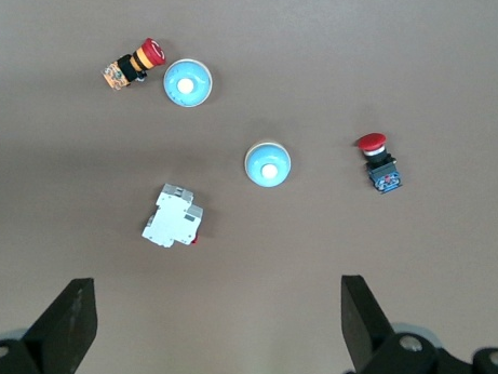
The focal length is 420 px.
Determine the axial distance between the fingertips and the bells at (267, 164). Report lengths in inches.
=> 15.4 inches
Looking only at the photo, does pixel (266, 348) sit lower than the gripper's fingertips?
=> yes
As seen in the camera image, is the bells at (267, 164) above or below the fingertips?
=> above
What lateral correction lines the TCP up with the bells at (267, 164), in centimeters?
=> 4.3 centimeters to the right
